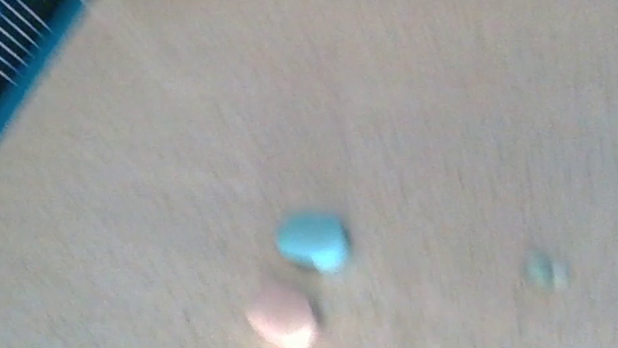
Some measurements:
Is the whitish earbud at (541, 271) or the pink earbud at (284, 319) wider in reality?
pink earbud
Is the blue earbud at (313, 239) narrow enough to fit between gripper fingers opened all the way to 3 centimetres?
nope
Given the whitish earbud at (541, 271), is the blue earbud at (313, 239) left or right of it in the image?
left
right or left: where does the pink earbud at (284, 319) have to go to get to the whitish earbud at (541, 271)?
right
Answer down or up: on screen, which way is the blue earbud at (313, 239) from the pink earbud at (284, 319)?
up
